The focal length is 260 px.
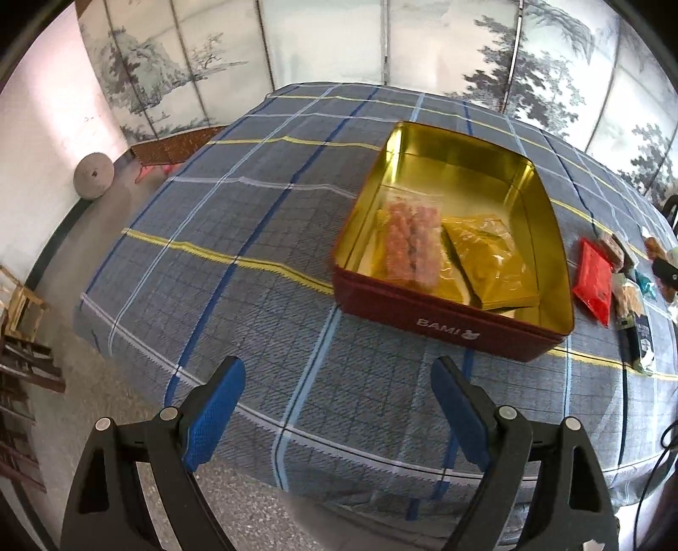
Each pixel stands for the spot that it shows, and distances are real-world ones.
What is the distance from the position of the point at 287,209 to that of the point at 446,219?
154 mm

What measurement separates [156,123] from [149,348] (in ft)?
5.934

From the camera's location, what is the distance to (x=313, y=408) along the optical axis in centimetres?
14.9

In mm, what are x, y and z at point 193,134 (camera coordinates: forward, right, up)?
(1225, -895, 944)

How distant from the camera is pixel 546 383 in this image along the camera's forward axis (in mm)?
147

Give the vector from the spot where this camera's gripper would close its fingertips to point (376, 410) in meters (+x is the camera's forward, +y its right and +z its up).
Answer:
(0.019, 0.024, -0.042)

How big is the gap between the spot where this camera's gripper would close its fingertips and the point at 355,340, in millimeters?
51

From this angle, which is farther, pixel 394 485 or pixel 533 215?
pixel 533 215

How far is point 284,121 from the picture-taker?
387 mm

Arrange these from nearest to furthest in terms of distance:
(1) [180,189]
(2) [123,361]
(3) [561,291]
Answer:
(3) [561,291] < (2) [123,361] < (1) [180,189]

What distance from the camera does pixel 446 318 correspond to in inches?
5.85

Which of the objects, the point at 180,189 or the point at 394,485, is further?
the point at 180,189

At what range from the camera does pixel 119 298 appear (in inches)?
8.25

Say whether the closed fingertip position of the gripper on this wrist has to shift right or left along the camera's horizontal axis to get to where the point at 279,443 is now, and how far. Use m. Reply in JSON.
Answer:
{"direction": "left", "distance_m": 0.036}

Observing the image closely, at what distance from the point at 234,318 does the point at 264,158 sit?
237mm

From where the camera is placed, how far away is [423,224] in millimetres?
180

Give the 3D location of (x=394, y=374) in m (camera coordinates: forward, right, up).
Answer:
(0.165, 0.038, -0.057)

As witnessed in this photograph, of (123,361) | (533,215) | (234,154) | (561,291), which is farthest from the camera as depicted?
(234,154)

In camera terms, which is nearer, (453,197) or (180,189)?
(453,197)

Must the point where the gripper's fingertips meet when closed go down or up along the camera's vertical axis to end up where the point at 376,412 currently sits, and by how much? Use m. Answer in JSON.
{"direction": "down", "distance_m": 0.043}

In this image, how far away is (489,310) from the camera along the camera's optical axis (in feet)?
0.594

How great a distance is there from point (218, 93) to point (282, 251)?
1.351 m

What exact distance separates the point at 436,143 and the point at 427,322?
236 millimetres

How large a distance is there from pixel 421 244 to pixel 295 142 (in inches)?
10.59

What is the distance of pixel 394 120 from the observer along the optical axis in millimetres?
366

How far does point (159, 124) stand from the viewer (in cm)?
115.5

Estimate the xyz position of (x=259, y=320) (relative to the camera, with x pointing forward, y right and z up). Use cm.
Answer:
(18.9, -5.9, -2.4)
